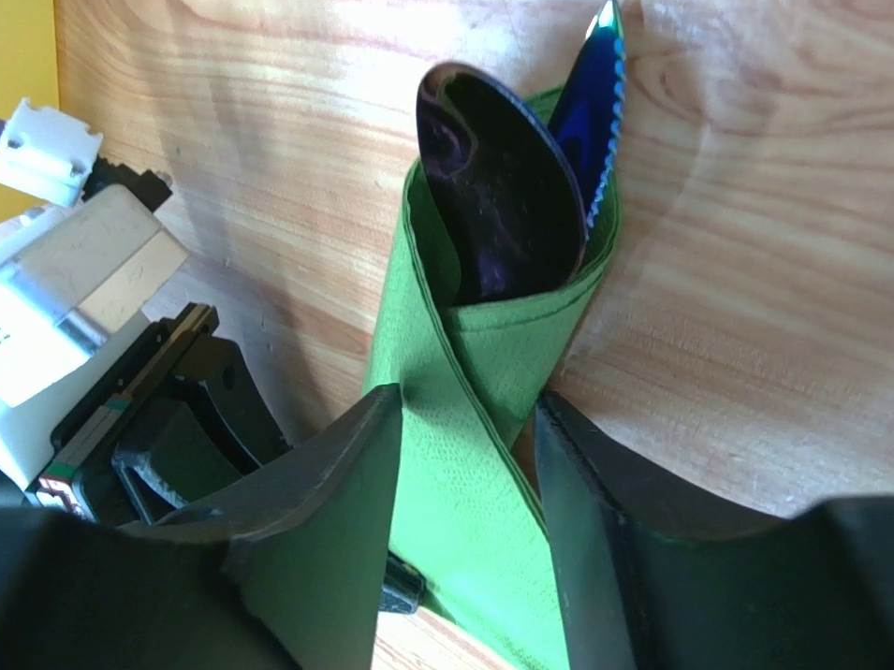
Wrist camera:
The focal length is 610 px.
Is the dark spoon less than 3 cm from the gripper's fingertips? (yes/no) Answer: No
